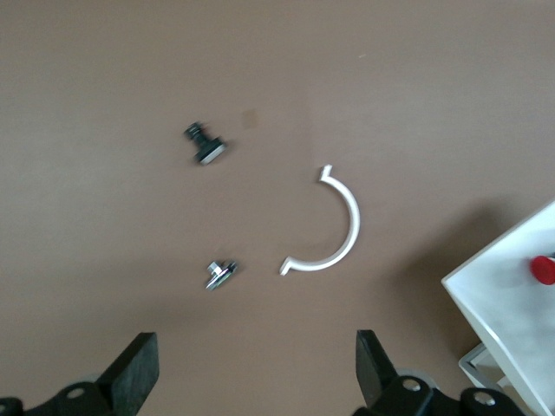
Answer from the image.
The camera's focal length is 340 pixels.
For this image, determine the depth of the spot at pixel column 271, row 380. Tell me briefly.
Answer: Roughly 58.7 centimeters from the viewpoint.
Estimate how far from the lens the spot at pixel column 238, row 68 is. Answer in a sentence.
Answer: I'd estimate 54.7 centimeters.
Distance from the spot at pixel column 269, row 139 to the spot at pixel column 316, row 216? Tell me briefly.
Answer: Roughly 15.2 centimeters in a straight line.
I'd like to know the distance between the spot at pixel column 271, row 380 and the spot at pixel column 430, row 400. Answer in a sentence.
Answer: The distance is about 54.9 centimeters.
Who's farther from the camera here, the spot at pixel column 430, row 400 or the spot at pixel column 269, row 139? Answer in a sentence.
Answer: My answer is the spot at pixel column 269, row 139.
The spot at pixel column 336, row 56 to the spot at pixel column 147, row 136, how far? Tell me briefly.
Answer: roughly 33.6 centimeters
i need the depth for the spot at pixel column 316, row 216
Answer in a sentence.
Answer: That's 57.0 centimeters.
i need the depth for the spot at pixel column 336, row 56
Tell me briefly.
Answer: Depth: 55.3 centimeters.
